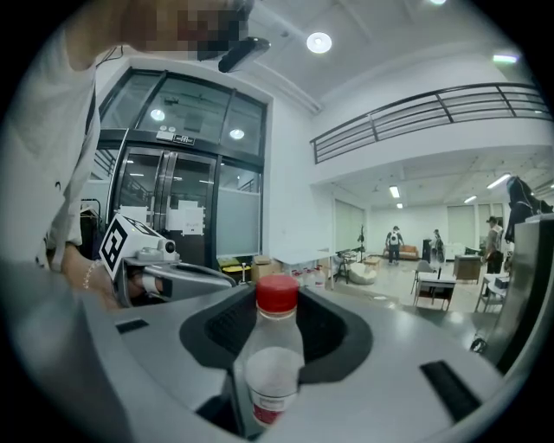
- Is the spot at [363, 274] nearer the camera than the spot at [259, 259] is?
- No
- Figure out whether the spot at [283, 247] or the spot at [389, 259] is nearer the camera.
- It looks like the spot at [283, 247] is nearer.
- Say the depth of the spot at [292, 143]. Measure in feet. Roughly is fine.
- It's about 9ft away.
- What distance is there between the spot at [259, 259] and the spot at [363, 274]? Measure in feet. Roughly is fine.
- 10ft
